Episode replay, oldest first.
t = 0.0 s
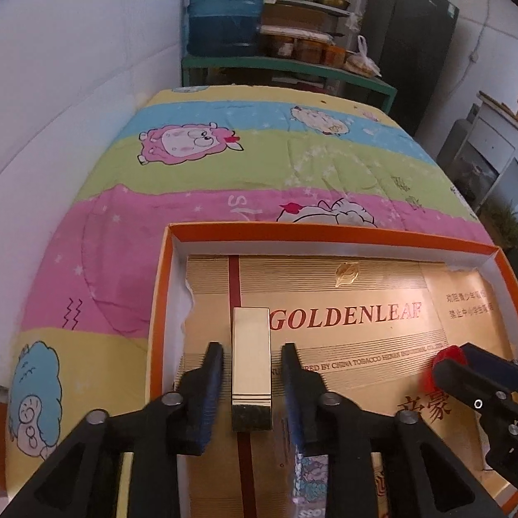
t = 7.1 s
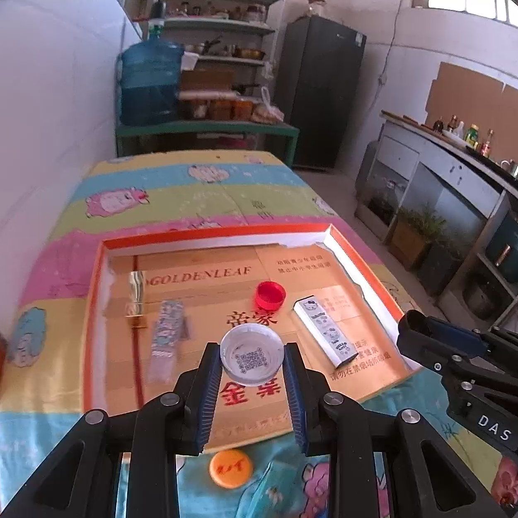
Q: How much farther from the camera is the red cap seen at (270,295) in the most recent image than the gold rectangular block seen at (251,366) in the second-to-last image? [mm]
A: 153 millimeters
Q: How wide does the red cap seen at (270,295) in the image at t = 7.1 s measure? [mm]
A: 31 millimeters
